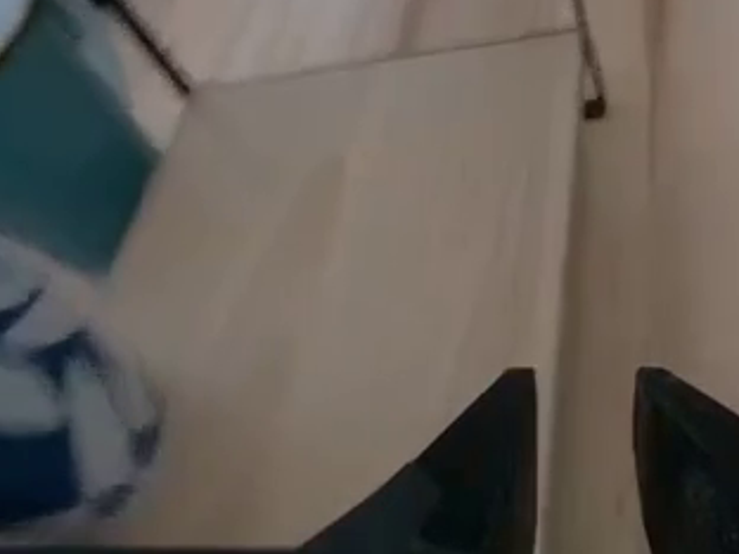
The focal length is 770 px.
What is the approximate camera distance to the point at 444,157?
0.302 m

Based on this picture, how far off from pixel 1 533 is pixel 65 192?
0.169 meters

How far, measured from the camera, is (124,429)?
0.262 meters

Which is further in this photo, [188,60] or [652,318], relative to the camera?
[188,60]

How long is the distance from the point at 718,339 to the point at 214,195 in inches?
8.51

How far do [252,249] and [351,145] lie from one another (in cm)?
5.9

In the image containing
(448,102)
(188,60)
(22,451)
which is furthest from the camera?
(188,60)

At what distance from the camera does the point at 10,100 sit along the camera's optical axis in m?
0.336

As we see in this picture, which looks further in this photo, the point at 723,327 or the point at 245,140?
the point at 245,140

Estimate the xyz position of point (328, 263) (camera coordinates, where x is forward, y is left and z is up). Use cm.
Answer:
(29.7, 1.4, 0.5)

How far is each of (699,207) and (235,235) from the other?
7.41 inches

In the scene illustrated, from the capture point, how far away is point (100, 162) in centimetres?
37.5

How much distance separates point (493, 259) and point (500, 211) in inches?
0.81

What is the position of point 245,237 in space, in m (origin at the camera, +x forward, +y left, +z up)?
(0.325, 0.048, 0.016)

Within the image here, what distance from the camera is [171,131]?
1.326 feet

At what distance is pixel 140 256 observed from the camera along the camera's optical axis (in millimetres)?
345

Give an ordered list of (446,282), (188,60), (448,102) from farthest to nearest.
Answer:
(188,60) → (448,102) → (446,282)

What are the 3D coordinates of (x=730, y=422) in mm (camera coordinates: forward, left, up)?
(82, -41, -17)

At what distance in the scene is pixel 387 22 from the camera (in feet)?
1.437

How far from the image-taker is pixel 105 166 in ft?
1.238

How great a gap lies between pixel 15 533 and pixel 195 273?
0.378 feet

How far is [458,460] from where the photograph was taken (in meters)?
0.076
